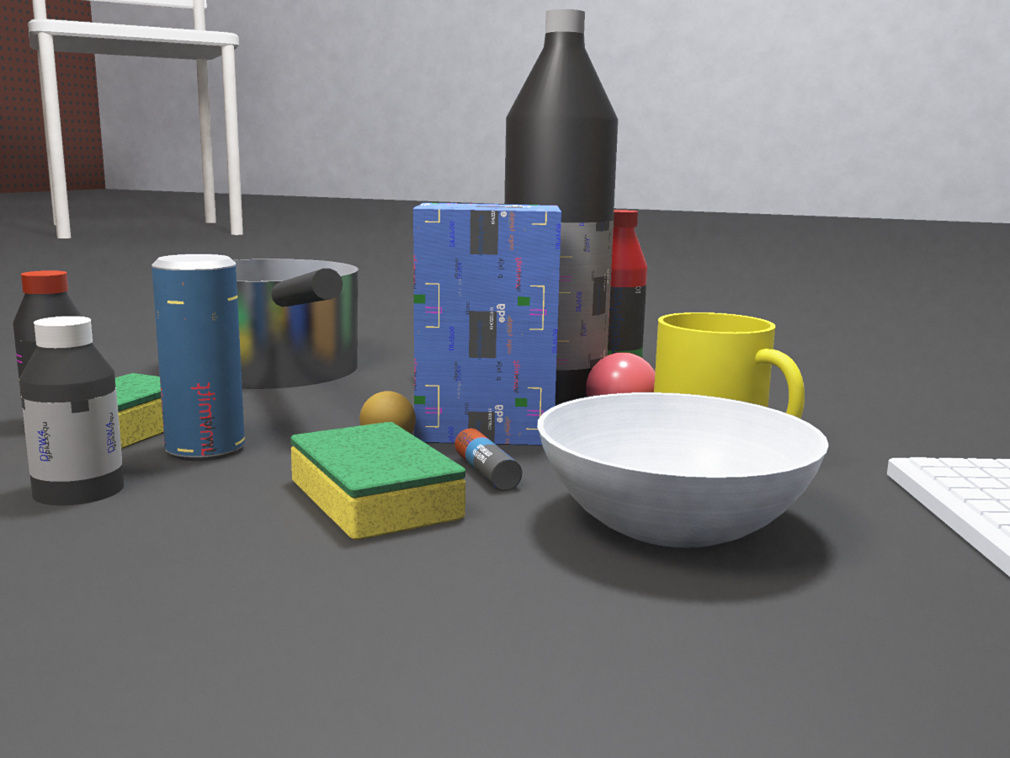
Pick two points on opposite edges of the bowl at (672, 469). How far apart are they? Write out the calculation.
Real size ≈ 13.4 cm
Edges: (550, 460), (810, 480)
Size in the image = √((810 - 550)² + (480 - 460)²) = 261 px
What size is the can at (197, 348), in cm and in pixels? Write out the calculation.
Real size ≈ 13.6 cm
Edges: (193, 254), (203, 460)
Size in the image = √((203 - 193)² + (460 - 254)²) = 206 px
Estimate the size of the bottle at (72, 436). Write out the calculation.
Real size ≈ 11.0 cm
Edges: (61, 316), (79, 503)
Size in the image = √((79 - 61)² + (503 - 316)²) = 188 px
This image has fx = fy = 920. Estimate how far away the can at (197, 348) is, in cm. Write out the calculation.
Depth = focal length · real size / size in the image = 920 · 13.6 / 206 = 60.7 cm
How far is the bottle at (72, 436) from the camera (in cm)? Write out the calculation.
Depth = focal length · real size / size in the image = 920 · 11.0 / 188 = 53.8 cm
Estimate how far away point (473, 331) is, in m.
0.651
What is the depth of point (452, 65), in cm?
372.0
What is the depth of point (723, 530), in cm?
47.1
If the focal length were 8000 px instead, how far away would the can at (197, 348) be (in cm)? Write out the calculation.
Depth = focal length · real size / size in the image = 8000 · 13.6 / 206 = 528.2 cm
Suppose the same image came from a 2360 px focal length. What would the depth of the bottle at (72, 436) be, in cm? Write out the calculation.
Depth = focal length · real size / size in the image = 2360 · 11.0 / 188 = 138.1 cm
